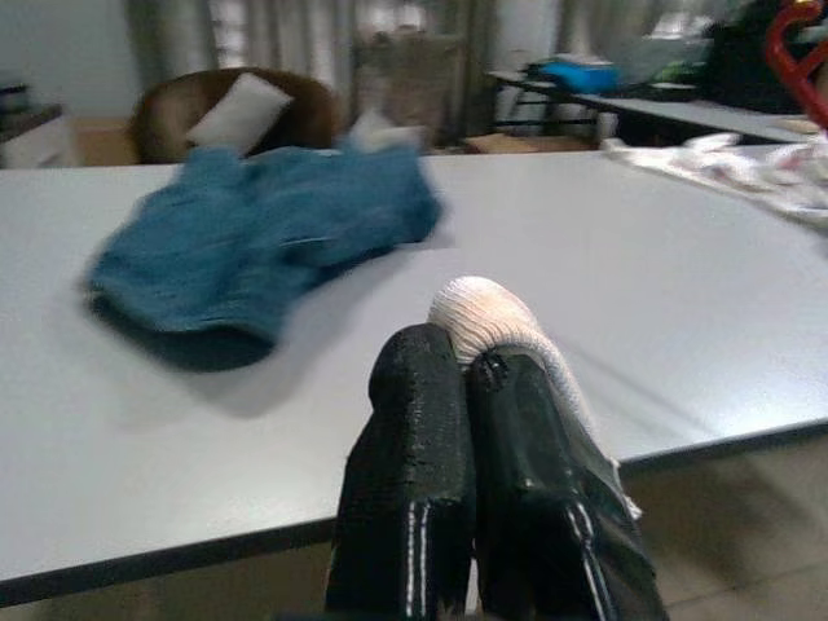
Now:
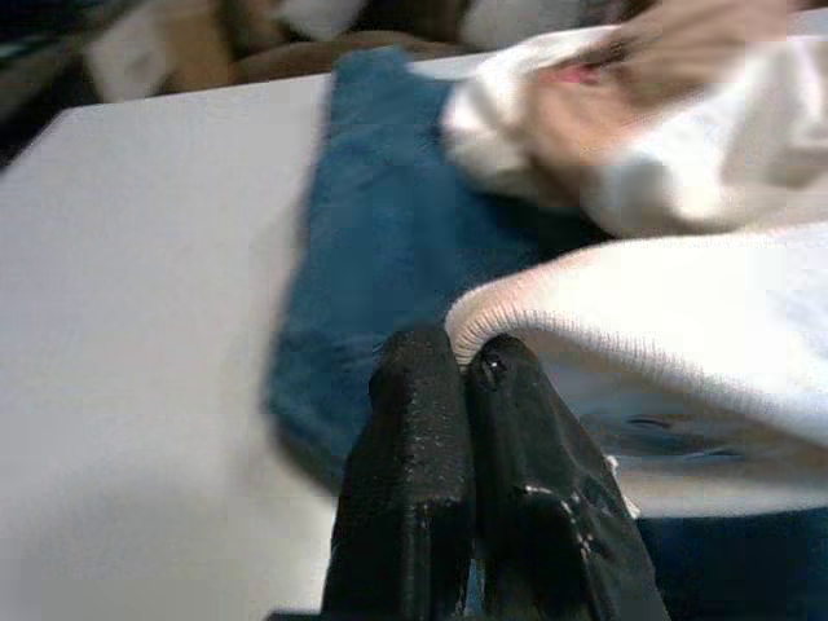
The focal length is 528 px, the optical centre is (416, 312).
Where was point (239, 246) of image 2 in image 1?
[65, 230]
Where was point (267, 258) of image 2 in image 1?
[80, 234]
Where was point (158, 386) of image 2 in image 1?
out of view
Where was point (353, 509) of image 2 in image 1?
on the gripper
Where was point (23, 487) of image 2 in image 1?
out of view
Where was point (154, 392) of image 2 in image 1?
out of view
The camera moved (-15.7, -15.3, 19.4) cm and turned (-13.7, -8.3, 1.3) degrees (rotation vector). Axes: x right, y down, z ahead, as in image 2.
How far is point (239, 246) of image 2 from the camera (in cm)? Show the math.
Same point in image 1: (65, 230)
Lens distortion: small
With the camera's turn undone = (65, 230) rotated by (13.7, 8.3, -1.3) degrees = (145, 113)
Disparity in y = 113 − 246 = -133 px
Pixels from centre = 113 − 312 = -199 px
Depth = (focal length × move down − pixels from centre × move ahead) / disparity = (528 × (-15.3) − (-199) × 19.4) / (-133) = (-8078.4 − (-3860.6)) / (-133) = -4217.8 / (-133) = 31.7 cm
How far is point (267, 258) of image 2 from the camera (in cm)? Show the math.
Same point in image 1: (80, 234)
Lens distortion: small
With the camera's turn undone = (80, 234) rotated by (13.7, 8.3, -1.3) degrees = (160, 116)
Disparity in y = 116 − 258 = -142 px
Pixels from centre = 116 − 312 = -196 px
Depth = (focal length × move down − pixels from centre × move ahead) / disparity = (528 × (-15.3) − (-196) × 19.4) / (-142) = (-8078.4 − (-3802.4)) / (-142) = -4276 / (-142) = 30.1 cm
